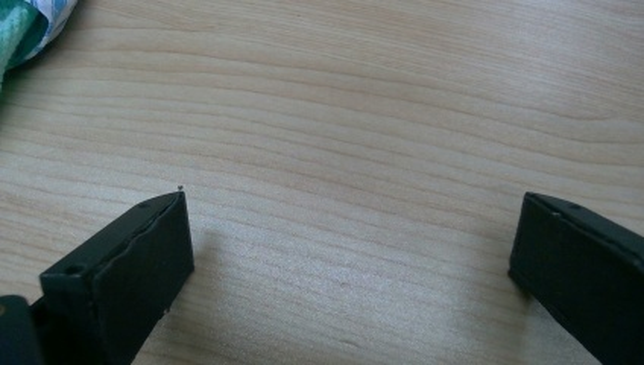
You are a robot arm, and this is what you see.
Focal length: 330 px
Compute the depth of the small shirt at [25, 25] in camera coordinates. Use meters. No need to be exact. Answer in a sentence.
=> It's about 0.12 m away.
Looking at this photo, what's the depth of the spot at [372, 303] (meters)? No need to be exact. Answer in a sentence.
=> I'd say 0.09 m.
Could you check if the spot at [362, 87] is closer to the camera than 0.05 m? Return a boolean.
=> False
For this image, determine the depth of the spot at [494, 82]. Use meters. No need to be exact. Answer in a sentence.
=> The spot at [494, 82] sits about 0.13 m away.
